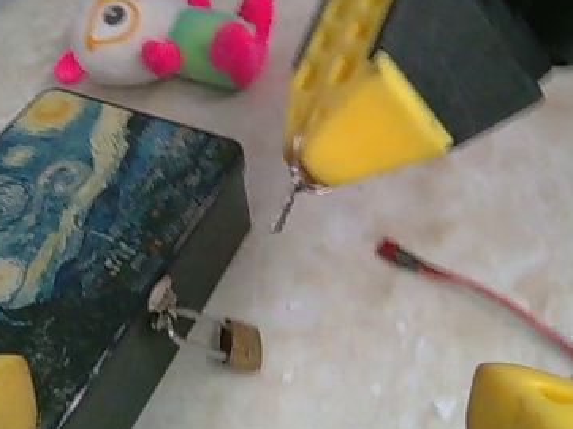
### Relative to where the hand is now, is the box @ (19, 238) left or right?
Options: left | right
left

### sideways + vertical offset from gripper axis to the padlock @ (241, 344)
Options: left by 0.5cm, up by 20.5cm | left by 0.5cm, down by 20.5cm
left by 0.5cm, down by 20.5cm

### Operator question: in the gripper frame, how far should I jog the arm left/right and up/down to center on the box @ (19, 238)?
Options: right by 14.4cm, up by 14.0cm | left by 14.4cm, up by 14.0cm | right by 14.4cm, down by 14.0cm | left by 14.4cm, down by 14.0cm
left by 14.4cm, down by 14.0cm

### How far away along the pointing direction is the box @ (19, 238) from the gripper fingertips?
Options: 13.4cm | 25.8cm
25.8cm

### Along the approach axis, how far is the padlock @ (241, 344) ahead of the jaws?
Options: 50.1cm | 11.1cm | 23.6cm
23.6cm

